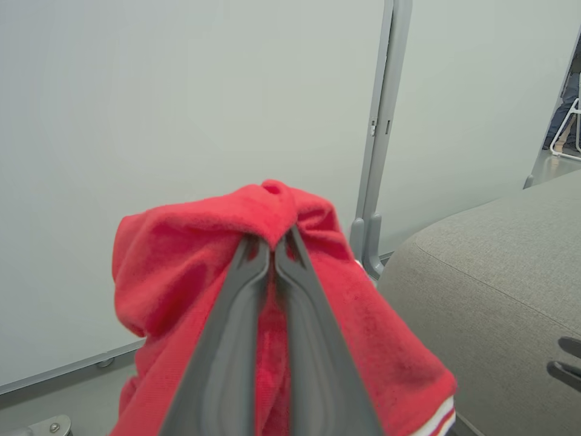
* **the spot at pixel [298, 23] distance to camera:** 21 in
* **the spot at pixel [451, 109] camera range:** 34 in
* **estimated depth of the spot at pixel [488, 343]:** 17 in
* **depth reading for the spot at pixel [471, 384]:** 18 in
